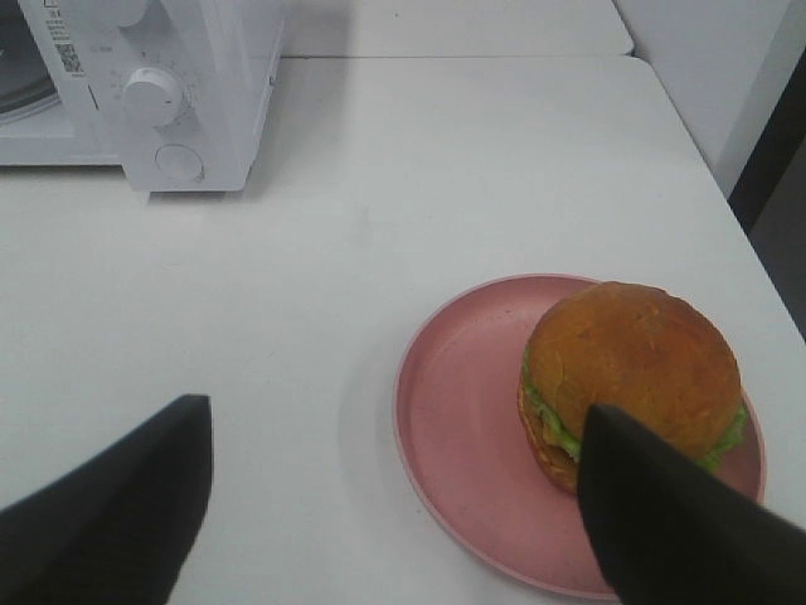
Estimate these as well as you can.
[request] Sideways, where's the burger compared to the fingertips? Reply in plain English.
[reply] Approximately 10.0cm right.
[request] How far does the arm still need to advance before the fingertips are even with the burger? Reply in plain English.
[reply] Something like 15.4cm.
